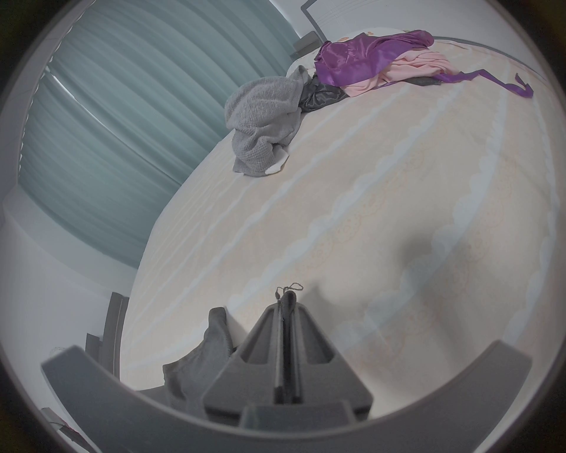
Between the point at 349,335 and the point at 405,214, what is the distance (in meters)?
0.089

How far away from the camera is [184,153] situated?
3.726ft

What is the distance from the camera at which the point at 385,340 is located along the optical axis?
2.50 inches

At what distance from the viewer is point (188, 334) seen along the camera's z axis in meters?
0.158

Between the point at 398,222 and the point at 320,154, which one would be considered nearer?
the point at 398,222

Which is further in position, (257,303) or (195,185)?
(195,185)

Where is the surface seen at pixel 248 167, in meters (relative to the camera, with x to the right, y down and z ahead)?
(-0.052, -0.092, 0.226)

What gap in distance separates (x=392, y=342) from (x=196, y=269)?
258 mm

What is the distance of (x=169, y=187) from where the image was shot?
50.20 inches

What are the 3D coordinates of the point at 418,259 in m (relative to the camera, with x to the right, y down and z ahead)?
(0.083, 0.021, 0.073)

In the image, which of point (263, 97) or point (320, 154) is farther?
point (263, 97)

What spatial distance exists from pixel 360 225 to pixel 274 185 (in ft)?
0.419

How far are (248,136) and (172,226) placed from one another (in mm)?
469

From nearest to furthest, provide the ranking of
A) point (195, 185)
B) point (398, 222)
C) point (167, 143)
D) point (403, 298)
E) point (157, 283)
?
point (403, 298) < point (398, 222) < point (157, 283) < point (195, 185) < point (167, 143)

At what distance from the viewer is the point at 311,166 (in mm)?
176

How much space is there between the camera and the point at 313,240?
0.126m

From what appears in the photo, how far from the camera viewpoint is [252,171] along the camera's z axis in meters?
0.228

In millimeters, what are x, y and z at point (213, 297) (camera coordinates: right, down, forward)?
(-84, 86, 165)

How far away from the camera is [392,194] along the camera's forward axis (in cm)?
10.2

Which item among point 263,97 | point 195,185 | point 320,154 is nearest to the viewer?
point 320,154

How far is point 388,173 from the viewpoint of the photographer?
0.364ft

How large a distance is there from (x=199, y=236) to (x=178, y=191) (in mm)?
923
